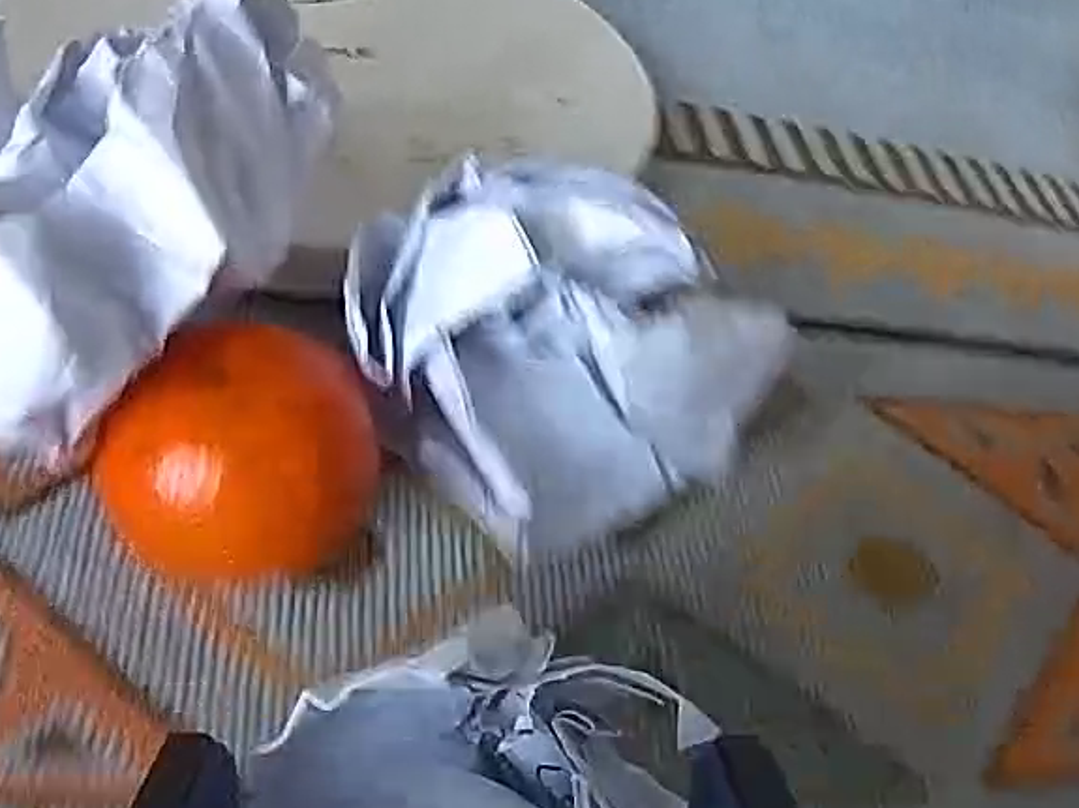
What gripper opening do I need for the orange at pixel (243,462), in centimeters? 3.9 cm
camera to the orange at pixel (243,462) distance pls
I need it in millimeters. 152 mm
